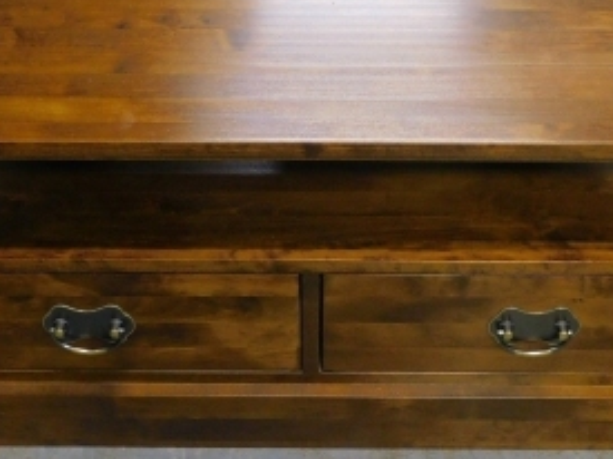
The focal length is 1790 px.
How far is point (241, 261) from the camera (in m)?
2.003
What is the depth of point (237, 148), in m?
1.873
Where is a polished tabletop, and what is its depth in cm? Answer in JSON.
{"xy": [310, 50], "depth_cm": 201.2}
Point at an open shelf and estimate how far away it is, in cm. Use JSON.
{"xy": [317, 217], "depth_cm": 206.1}
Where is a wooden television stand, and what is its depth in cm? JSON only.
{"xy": [310, 192], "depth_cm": 210.0}
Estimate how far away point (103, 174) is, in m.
2.126
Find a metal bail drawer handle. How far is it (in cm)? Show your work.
Position in the image: (88, 328)
Edges: (43, 326), (134, 328)
Size in the image = sqrt((134 - 43)^2 + (328 - 326)^2) = 91 px
Actual size ≈ 10.6 cm
Depth = focal length * actual size / size in the image = 1790 * 10.6 / 91 = 208.5 cm
